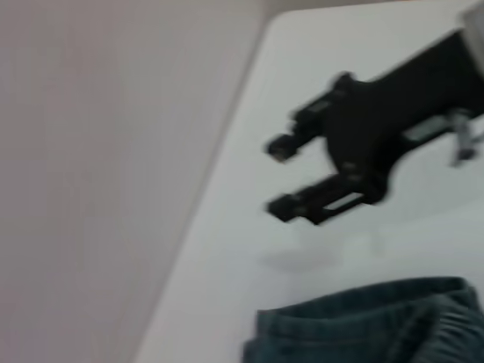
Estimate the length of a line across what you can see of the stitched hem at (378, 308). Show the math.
Real span ≈ 15.7 cm
Endpoints: (261, 335), (471, 288)
Span in pixels = √((471 − 261)² + (335 − 288)²) = 215 px
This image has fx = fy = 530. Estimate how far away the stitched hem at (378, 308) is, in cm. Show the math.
Distance from the camera = focal length × real span / span in pixels = 530 × 15.7 / 215 = 38.7 cm
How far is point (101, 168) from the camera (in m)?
0.386
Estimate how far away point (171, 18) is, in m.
0.454
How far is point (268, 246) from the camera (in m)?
0.469
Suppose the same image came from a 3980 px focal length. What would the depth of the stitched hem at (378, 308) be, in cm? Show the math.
Distance from the camera = focal length × real span / span in pixels = 3980 × 15.7 / 215 = 290.6 cm
